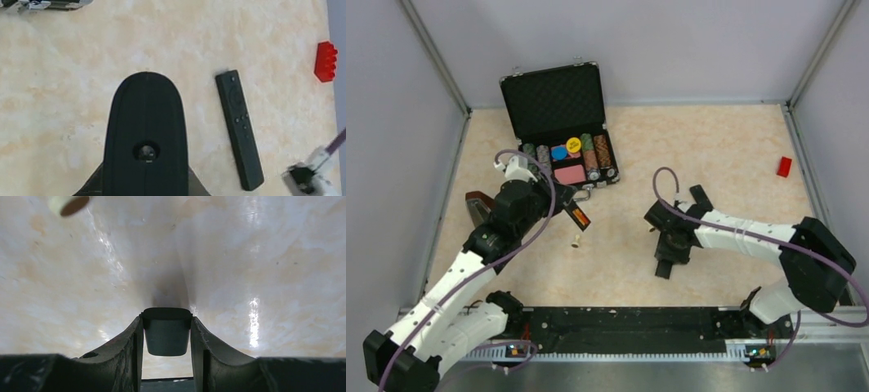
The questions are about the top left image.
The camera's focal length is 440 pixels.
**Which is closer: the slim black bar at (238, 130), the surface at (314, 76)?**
The slim black bar at (238, 130).

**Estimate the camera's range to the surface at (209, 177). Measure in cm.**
50.9 cm.

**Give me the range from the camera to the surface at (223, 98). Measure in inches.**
21.4 in.

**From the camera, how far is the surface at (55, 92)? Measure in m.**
0.372 m.

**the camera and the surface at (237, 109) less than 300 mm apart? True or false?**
False.

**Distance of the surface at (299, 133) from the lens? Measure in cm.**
69.2 cm.

